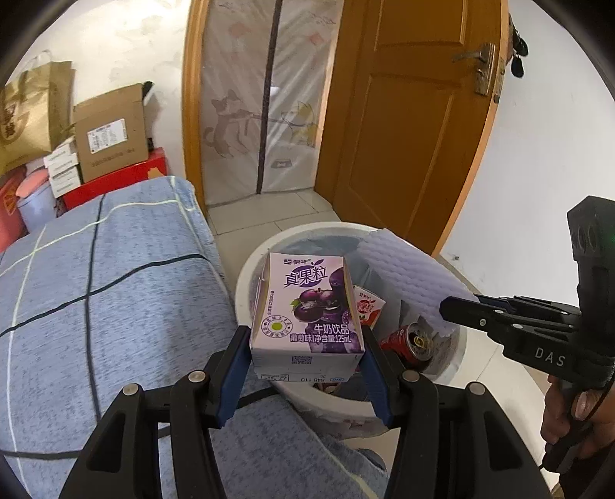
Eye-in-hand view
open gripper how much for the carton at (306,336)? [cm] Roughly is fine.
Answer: About 5 centimetres
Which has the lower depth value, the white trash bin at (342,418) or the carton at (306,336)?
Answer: The carton
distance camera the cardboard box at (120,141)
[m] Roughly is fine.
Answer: About 0.47 metres
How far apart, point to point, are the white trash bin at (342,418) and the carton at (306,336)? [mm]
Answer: About 90 millimetres
